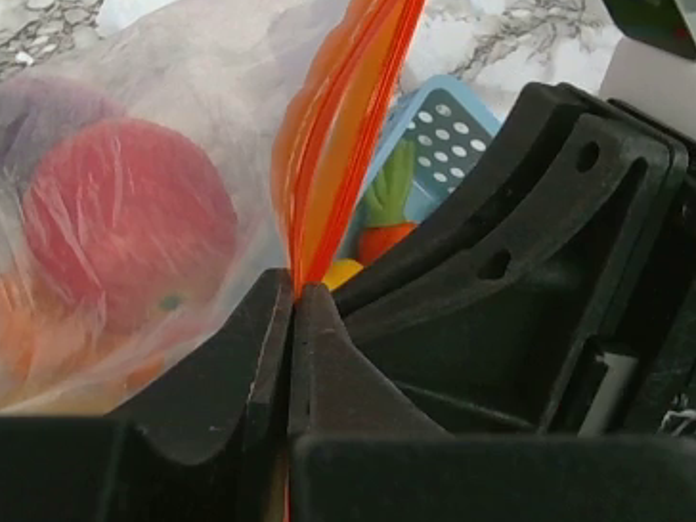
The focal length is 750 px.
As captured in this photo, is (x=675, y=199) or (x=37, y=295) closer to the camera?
(x=675, y=199)

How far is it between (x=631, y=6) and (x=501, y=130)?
0.045 meters

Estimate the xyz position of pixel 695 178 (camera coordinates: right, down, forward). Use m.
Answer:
(0.080, -0.019, 0.175)

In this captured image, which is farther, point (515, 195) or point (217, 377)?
point (515, 195)

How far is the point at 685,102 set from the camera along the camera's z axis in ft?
0.597

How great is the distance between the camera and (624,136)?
16.5 centimetres

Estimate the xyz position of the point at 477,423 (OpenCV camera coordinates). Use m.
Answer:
(0.033, 0.041, 0.195)

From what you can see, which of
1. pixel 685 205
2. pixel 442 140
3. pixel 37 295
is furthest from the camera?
pixel 442 140

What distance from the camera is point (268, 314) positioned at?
12.0 centimetres

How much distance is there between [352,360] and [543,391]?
0.102 m

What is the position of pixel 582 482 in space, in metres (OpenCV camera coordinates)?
(0.010, 0.010, 0.034)

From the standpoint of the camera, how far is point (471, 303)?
184 mm

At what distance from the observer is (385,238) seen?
1.409 ft

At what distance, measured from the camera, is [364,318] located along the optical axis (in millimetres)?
193

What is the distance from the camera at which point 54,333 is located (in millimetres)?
328

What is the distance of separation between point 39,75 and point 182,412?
325 millimetres

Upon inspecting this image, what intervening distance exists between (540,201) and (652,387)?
0.052m

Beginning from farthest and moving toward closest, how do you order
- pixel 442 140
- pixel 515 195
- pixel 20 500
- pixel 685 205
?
pixel 442 140 > pixel 515 195 > pixel 685 205 > pixel 20 500

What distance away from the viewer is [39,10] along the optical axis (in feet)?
1.192

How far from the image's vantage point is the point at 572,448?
0.035m

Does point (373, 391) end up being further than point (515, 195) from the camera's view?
No

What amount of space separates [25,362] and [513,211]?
253 mm

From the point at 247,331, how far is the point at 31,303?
0.260 m
